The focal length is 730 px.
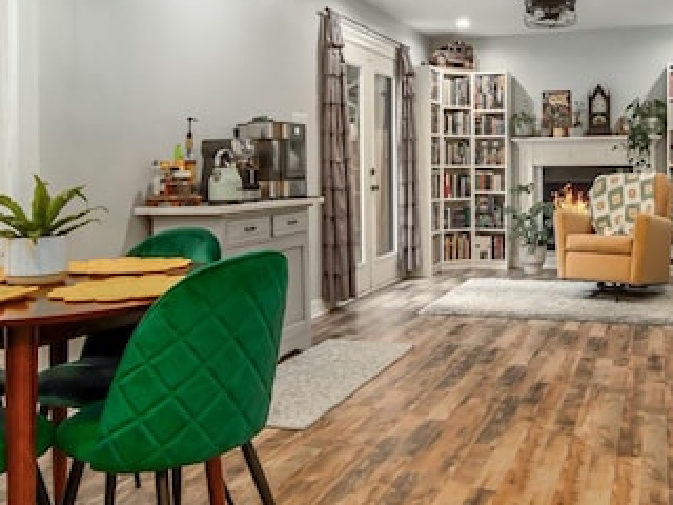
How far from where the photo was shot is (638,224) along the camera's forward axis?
5388 millimetres

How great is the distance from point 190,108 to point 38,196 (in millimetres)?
2324

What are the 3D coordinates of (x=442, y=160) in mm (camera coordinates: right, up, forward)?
(1114, 957, 7550)

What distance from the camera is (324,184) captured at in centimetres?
556

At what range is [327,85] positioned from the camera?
18.2 feet

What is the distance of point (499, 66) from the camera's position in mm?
7896

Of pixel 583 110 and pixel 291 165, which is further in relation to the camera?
pixel 583 110

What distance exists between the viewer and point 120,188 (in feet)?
12.4

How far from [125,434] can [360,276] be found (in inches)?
187

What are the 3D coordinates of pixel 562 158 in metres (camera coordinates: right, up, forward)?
(2.37, 0.98, 7.40)

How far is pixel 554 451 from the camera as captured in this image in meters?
2.71

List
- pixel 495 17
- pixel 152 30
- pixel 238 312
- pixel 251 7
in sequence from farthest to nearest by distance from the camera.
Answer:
1. pixel 495 17
2. pixel 251 7
3. pixel 152 30
4. pixel 238 312

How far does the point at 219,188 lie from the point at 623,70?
203 inches

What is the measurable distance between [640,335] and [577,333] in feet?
1.30

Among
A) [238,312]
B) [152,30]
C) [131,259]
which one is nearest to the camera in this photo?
[238,312]

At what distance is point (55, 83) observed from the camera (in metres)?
3.39

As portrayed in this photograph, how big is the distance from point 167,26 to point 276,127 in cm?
79

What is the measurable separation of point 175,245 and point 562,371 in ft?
7.12

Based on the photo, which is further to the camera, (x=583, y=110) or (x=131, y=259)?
(x=583, y=110)

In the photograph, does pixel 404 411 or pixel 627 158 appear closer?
pixel 404 411

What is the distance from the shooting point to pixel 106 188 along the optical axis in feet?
12.1

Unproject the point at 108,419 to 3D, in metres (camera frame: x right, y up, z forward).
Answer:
(-0.46, -0.34, 1.70)

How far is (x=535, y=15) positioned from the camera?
4955mm
